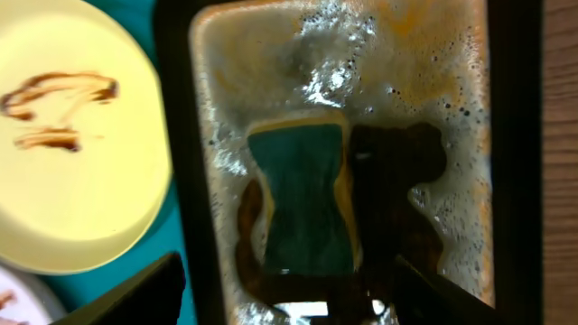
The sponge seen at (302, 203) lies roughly 73 millimetres from the fingertips.
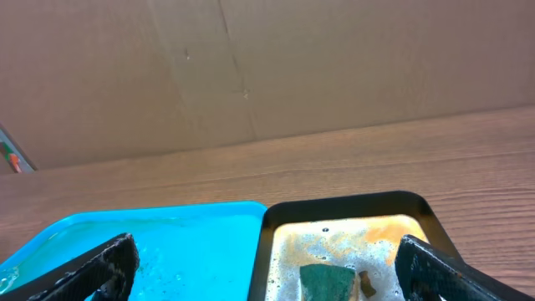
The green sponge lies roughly 185 millimetres from the fingertips.
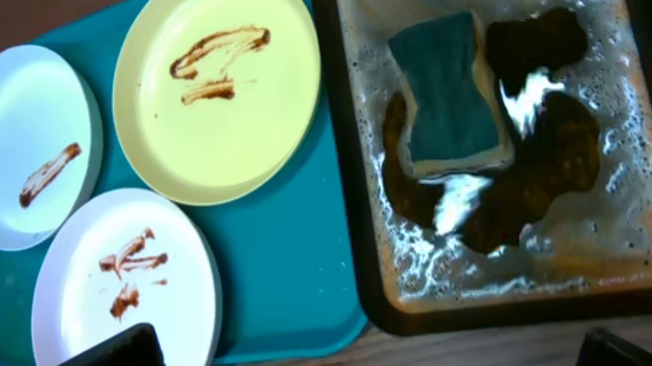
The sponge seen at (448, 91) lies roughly 195 millimetres from the fingertips.
